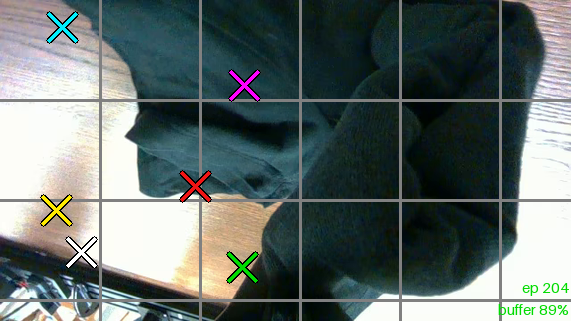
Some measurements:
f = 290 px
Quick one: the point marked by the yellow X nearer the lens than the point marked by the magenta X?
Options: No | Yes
No
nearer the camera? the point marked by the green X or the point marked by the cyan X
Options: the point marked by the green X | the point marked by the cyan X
the point marked by the cyan X
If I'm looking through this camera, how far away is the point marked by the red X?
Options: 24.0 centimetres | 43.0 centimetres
24.0 centimetres
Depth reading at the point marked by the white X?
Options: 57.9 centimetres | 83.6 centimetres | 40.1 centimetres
40.1 centimetres
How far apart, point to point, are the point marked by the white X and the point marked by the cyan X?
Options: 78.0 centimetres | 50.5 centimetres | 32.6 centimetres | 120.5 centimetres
32.6 centimetres
